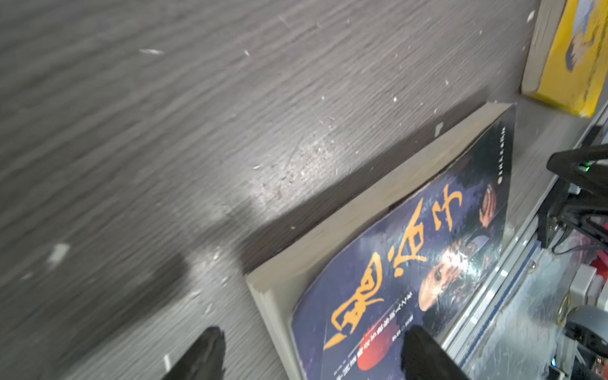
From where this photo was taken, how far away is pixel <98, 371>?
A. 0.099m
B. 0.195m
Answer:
A. 0.099m
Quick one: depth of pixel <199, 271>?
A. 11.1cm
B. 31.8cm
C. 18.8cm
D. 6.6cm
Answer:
A. 11.1cm
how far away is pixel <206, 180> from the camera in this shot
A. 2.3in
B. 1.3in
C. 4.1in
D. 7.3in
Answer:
C. 4.1in
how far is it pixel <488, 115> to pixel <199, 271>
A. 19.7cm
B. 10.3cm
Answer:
A. 19.7cm
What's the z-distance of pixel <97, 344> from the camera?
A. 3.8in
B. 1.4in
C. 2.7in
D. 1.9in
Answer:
A. 3.8in
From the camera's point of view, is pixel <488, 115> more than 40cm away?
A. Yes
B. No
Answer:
B. No
